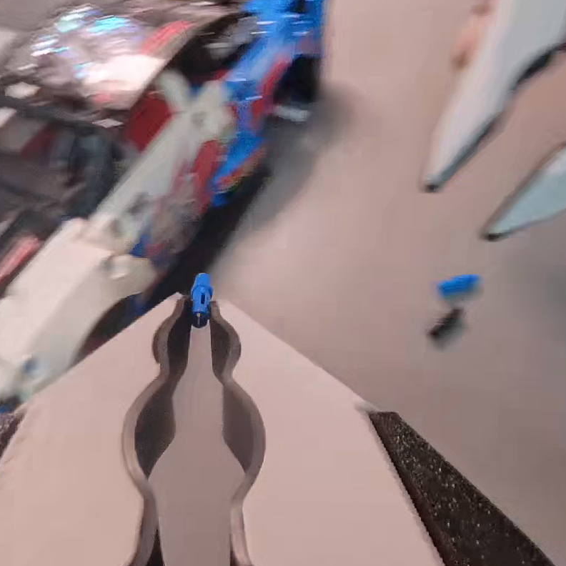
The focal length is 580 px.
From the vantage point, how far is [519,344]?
23.0cm

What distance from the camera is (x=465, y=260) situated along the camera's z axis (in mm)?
255

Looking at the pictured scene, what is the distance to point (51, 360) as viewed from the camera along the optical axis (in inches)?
7.21

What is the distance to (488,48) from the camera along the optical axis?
0.630 feet

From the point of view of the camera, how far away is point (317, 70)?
0.31 metres

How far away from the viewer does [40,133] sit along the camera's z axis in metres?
0.25

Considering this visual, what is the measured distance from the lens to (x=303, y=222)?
0.27 meters
